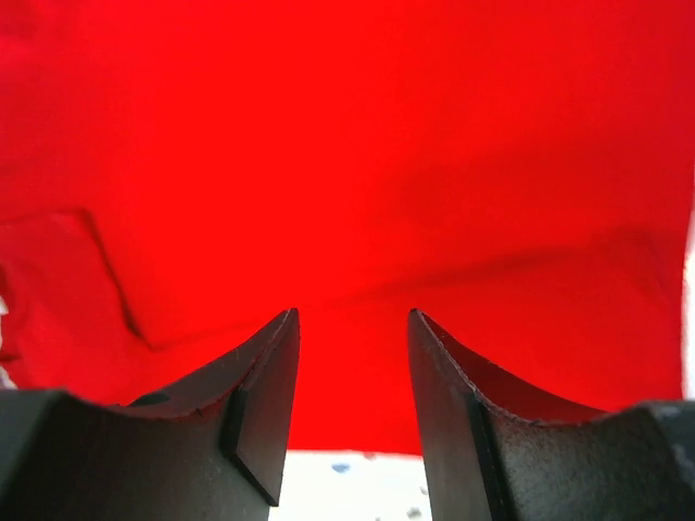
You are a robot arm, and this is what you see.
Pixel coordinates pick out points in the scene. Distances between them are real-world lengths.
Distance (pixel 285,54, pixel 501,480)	0.249 m
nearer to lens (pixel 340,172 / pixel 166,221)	pixel 340,172
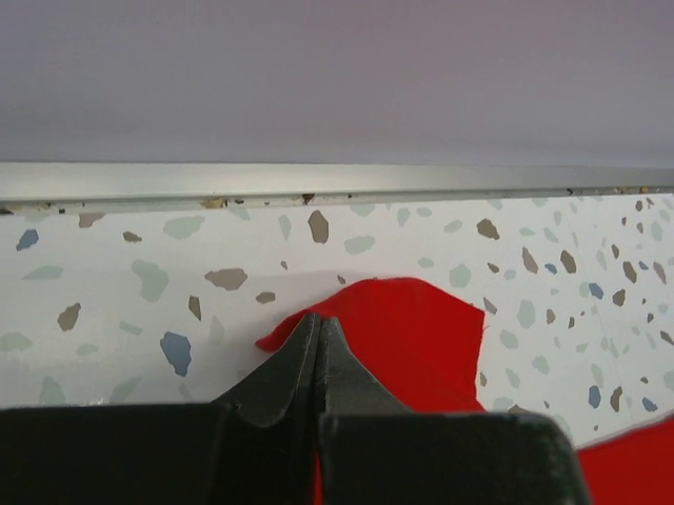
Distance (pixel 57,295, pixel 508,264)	0.269 m
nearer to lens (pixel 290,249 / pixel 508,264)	pixel 290,249
